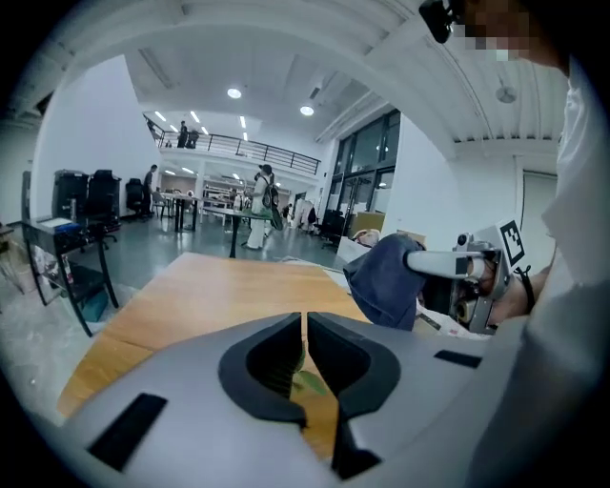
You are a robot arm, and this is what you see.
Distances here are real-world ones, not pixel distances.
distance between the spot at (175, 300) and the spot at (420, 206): 338.4cm
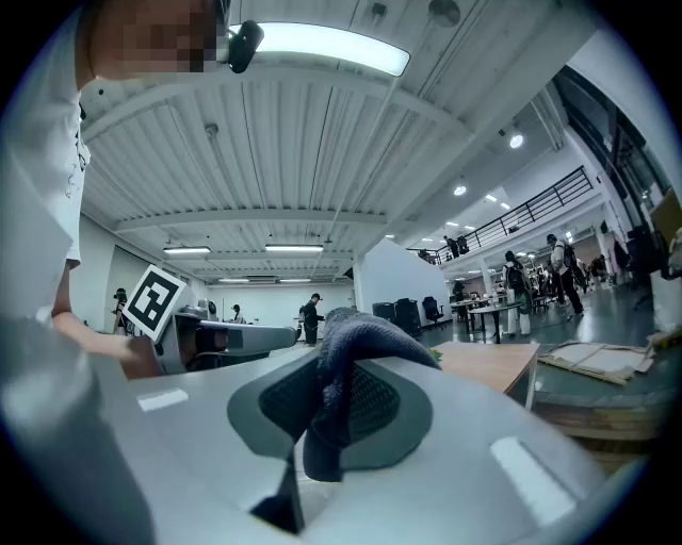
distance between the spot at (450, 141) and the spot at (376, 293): 394.3cm
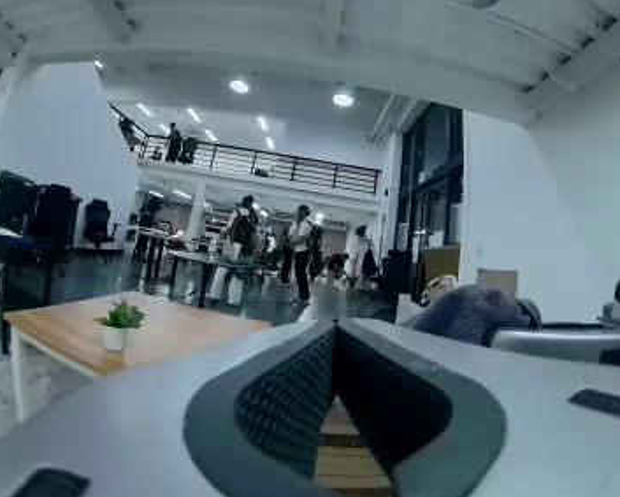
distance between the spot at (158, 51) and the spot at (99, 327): 224.7cm
